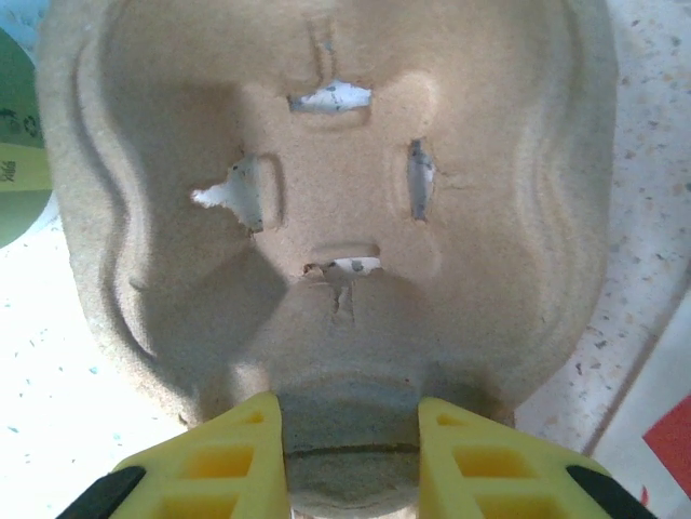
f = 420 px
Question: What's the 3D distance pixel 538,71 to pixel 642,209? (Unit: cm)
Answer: 7.1 cm

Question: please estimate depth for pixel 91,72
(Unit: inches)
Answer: 3.1 in

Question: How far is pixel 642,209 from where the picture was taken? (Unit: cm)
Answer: 12.5 cm

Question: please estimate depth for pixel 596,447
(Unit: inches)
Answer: 5.4 in

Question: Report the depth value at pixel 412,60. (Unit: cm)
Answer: 10.4 cm

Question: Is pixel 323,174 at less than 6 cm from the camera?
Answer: No

